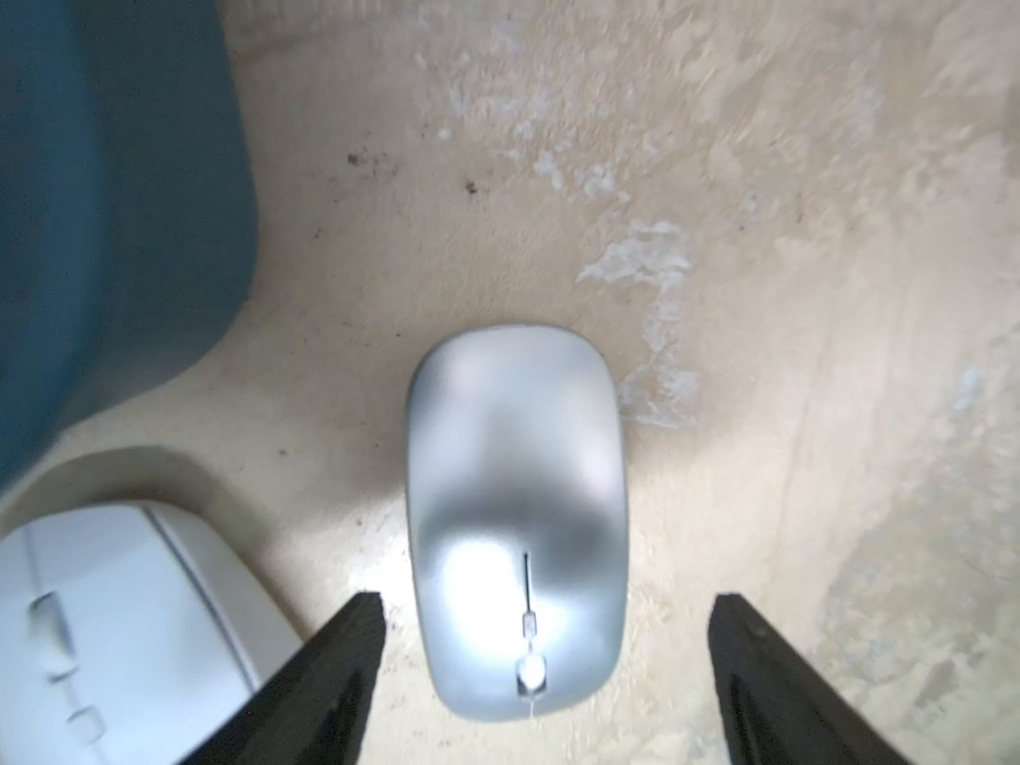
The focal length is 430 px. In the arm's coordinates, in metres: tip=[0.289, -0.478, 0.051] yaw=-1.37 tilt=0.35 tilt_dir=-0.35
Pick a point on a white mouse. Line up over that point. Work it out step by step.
White mouse: pixel (123, 633)
Spot straight below the gripper: (542, 576)
Error right in the picture ≈ -0.092 m
Error up in the picture ≈ -0.003 m
Picture right, in the arm's axes = (cos(yaw), sin(yaw)) = (cos(-1.37), sin(-1.37)) = (0.199, -0.980)
Picture up, in the arm's axes = (-sin(yaw), cos(yaw)) = (0.980, 0.199)
Move = error right * picture right + error up * picture up = -0.092 * (0.199, -0.980) + (-0.003) * (0.980, 0.199) = (-0.021, 0.090) m
Goal = tip + move = (0.289, -0.478) + (-0.021, 0.090) = (0.268, -0.388) m
Length of the move = sqrt((-0.021)^2 + 0.090^2) = 0.092 m
Lined up to begin with (within 0.02 m)? 0.092 >= 0.02, so no
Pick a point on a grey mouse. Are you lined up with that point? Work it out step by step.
Grey mouse: pixel (514, 431)
Spot straight below the gripper: (542, 576)
Error right in the picture ≈ -0.005 m
Error up in the picture ≈ 0.034 m
Picture right, in the arm's axes = (cos(yaw), sin(yaw)) = (cos(-1.37), sin(-1.37)) = (0.199, -0.980)
Picture up, in the arm's axes = (-sin(yaw), cos(yaw)) = (0.980, 0.199)
Move = error right * picture right + error up * picture up = -0.005 * (0.199, -0.980) + 0.034 * (0.980, 0.199) = (0.032, 0.012) m
Goal = tip + move = (0.289, -0.478) + (0.032, 0.012) = (0.321, -0.466) m
Length of the move = sqrt(0.032^2 + 0.012^2) = 0.034 m
Lined up (within 0.02 m)? 0.034 >= 0.02, so no
